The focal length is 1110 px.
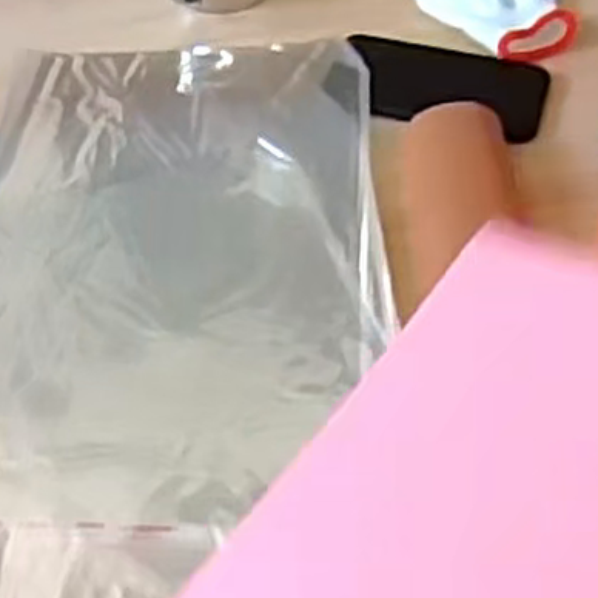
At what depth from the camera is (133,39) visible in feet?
2.767

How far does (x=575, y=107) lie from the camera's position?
0.747 meters

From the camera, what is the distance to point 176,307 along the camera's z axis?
650mm

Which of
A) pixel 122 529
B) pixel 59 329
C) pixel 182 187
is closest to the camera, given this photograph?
pixel 122 529

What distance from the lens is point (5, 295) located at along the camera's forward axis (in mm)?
642

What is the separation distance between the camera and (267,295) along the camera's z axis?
2.143ft

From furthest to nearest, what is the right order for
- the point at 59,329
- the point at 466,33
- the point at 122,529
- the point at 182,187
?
the point at 466,33
the point at 182,187
the point at 59,329
the point at 122,529

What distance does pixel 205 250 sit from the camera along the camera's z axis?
0.673m

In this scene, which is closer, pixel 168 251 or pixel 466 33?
pixel 168 251

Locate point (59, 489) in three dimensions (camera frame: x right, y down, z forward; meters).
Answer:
(-0.125, 0.098, 0.578)

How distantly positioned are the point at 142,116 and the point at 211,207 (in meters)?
0.094

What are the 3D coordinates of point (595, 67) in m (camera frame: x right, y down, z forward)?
(0.205, -0.161, 0.764)

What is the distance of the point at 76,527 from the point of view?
1.850 feet

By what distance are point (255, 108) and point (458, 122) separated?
13.7cm

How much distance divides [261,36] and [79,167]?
0.209 m

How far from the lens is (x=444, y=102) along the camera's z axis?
0.725 metres

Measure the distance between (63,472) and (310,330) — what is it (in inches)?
6.19

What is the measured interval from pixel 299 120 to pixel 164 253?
0.448ft

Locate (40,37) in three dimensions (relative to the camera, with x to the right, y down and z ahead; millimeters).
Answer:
(-199, -201, 835)

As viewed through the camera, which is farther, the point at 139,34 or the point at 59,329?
the point at 139,34

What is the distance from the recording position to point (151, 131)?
72.7cm

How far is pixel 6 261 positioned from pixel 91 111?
136 mm

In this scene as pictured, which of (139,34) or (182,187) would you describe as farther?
(139,34)
